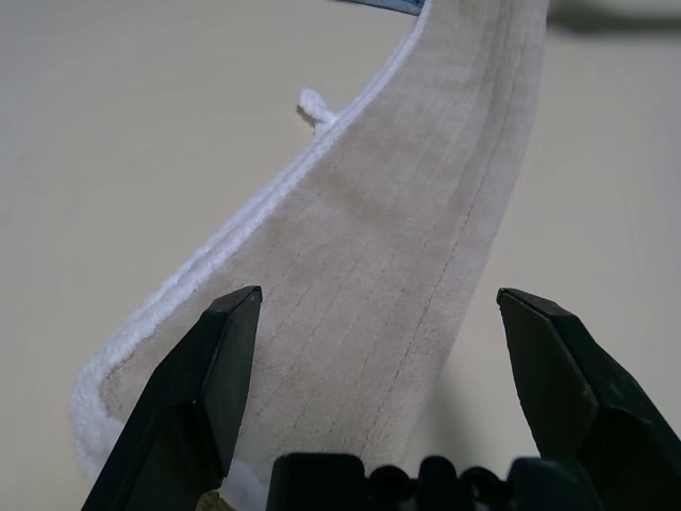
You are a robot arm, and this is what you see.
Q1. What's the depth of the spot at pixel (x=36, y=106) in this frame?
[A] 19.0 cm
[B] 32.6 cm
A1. B

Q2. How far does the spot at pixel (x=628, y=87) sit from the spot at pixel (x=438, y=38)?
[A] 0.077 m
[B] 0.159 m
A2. B

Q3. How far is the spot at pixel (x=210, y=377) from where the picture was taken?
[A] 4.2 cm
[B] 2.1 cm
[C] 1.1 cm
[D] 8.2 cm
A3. D

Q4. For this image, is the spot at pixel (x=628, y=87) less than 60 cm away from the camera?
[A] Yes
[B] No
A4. A

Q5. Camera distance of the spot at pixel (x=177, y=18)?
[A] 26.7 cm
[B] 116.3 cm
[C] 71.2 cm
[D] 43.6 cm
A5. D

